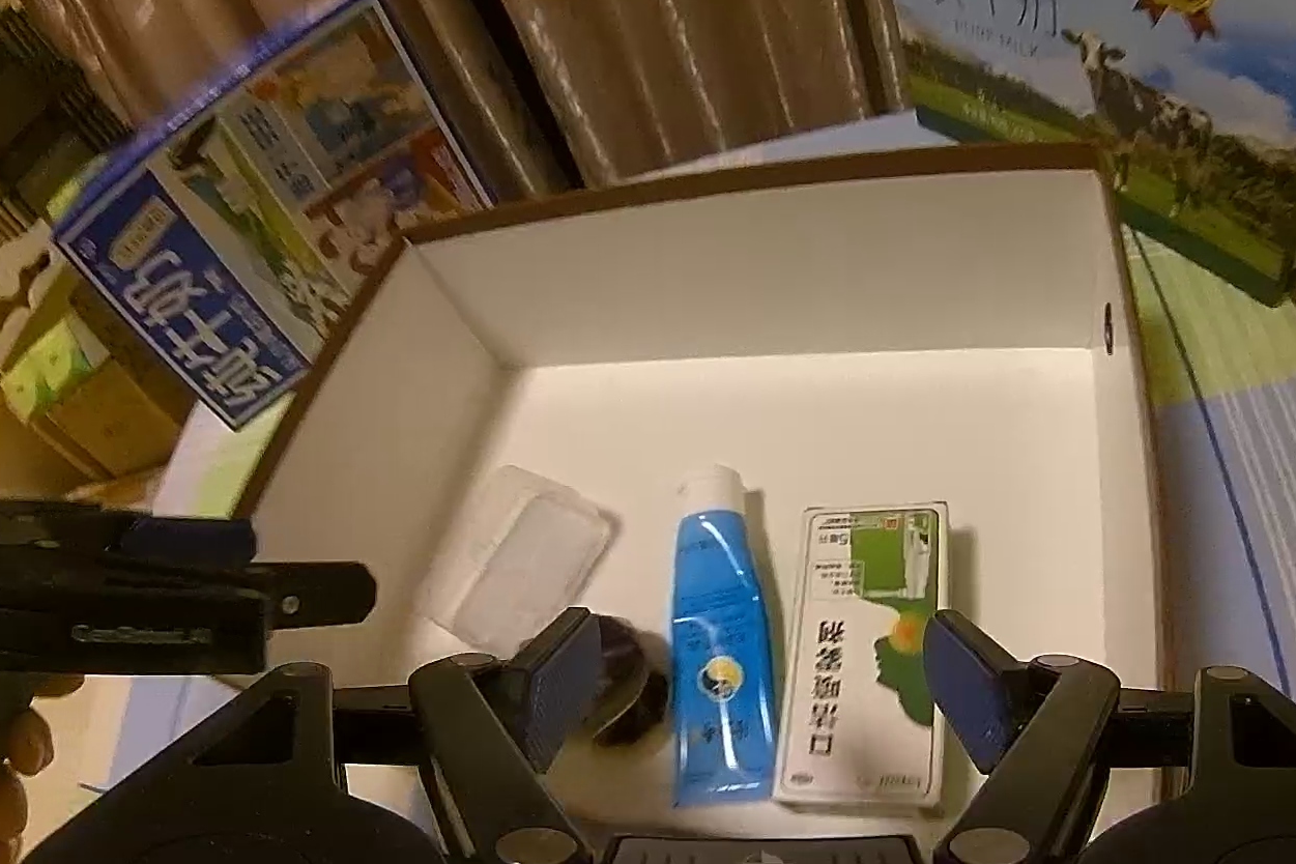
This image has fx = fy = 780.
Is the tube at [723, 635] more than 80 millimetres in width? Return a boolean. false
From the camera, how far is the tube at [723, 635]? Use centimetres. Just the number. 30.0
